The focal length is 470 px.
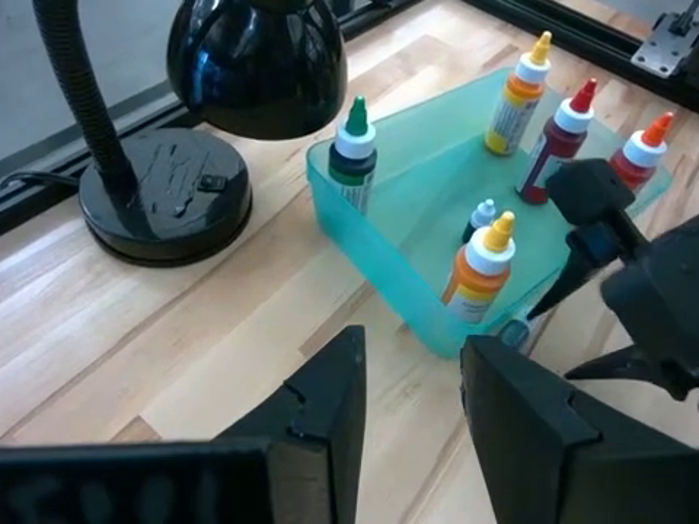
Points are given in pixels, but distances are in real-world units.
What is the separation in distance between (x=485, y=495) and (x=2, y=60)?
2.253 meters

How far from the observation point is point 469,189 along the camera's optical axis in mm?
435

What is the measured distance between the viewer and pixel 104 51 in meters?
1.861

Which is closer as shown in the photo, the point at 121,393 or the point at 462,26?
the point at 121,393

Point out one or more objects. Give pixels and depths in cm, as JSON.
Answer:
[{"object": "green cap", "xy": [354, 146], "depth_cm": 32.5}]

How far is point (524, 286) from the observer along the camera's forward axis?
37.5 centimetres

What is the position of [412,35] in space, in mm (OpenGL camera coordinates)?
(80, 284, -588)

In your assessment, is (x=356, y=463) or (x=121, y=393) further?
(x=121, y=393)

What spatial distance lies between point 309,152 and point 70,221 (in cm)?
19.6

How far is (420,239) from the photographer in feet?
1.298

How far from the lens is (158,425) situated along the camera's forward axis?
0.963ft

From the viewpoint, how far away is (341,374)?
0.259ft

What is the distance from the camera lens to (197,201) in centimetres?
36.4

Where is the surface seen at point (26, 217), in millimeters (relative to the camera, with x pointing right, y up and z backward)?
(-248, 34, -375)

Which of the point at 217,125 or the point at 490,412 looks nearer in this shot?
the point at 490,412

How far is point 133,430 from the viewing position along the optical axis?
0.954ft

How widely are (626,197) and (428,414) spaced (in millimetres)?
187

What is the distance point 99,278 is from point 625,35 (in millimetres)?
683
